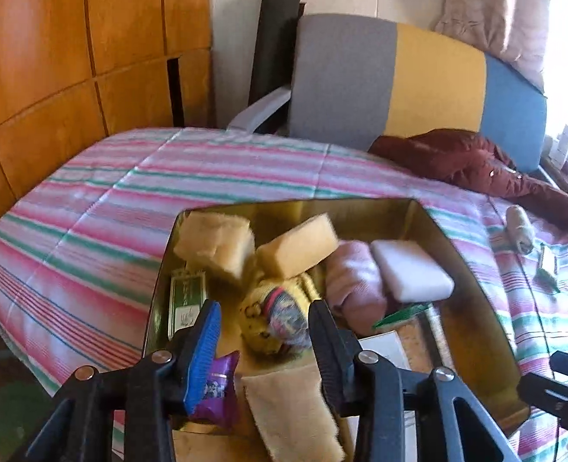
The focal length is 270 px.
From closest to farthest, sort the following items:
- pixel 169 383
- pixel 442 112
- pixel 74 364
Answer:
pixel 169 383 < pixel 74 364 < pixel 442 112

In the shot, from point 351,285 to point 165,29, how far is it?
1124 mm

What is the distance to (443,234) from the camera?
24.5 cm

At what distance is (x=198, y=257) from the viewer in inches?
7.67

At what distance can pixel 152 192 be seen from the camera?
36.6 cm

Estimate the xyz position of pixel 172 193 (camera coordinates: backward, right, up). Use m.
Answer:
(-0.364, -0.164, 0.055)

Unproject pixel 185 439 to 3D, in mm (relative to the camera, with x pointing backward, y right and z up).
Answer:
(-110, -54, -120)

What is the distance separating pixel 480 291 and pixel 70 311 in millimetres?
405

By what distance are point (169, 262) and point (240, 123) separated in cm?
52.5

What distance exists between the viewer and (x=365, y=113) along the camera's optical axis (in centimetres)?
88.2

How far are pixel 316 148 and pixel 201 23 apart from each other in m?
1.040

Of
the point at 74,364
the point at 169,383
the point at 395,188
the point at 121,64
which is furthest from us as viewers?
the point at 121,64

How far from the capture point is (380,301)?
0.205 meters

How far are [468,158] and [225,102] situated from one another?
1.255 meters

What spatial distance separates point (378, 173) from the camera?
0.428 meters

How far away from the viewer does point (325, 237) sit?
23.2 centimetres

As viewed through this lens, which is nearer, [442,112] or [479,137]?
[479,137]

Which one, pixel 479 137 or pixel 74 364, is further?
pixel 479 137

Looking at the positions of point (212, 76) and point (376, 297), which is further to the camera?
point (212, 76)

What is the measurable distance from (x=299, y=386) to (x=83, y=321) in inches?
8.61

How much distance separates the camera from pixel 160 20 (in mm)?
699

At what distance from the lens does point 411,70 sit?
753 millimetres

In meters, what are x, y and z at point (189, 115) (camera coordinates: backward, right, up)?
(-1.088, -0.425, 0.534)
